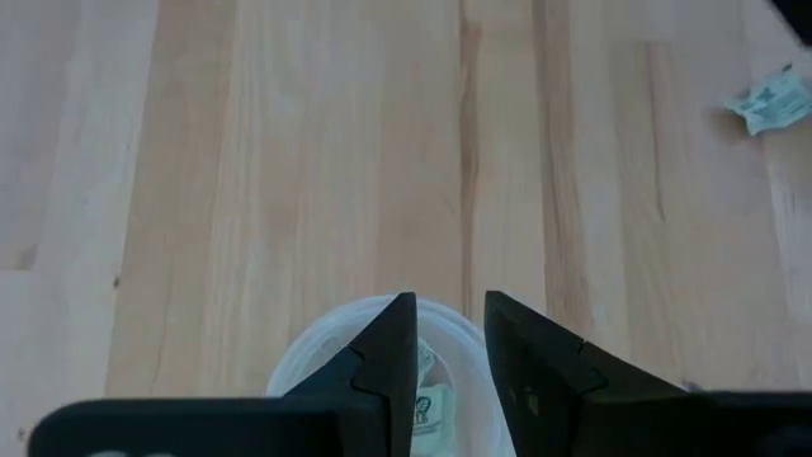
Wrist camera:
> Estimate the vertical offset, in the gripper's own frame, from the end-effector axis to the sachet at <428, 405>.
4 inches down
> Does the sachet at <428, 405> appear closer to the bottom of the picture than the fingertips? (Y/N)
Y
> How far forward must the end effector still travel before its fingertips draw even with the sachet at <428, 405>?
Approx. 3 inches
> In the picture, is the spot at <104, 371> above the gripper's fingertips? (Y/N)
N
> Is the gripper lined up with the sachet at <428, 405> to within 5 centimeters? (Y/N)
N
